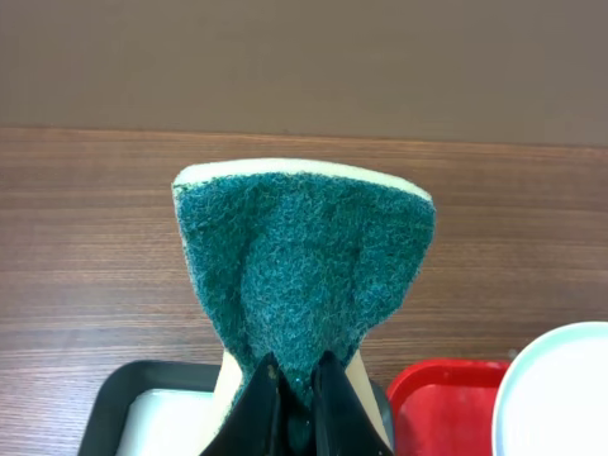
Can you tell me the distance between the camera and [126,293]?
13.78 inches

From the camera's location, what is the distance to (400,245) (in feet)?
0.30

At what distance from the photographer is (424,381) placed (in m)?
0.30

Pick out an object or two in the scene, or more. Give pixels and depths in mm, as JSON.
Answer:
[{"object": "scouring sponge", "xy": [302, 265], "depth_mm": 86}]

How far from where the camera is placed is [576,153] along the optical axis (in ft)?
1.49

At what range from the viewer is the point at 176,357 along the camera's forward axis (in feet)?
1.04

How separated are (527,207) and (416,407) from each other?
237mm

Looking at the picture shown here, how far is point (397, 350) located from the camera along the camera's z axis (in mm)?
320

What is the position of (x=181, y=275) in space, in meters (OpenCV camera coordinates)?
(-0.107, 0.042, 0.360)

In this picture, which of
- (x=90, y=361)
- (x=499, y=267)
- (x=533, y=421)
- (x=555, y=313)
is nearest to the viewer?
(x=533, y=421)

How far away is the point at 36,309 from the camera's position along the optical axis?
0.34 m

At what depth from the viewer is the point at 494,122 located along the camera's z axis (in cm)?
44.3

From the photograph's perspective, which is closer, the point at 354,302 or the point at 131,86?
the point at 354,302

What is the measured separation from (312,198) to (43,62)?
442 millimetres

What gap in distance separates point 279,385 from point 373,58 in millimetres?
369

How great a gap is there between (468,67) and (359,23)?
116mm

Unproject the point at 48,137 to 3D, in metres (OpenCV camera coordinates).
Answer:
(-0.292, -0.104, 0.466)

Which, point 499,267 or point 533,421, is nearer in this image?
point 533,421
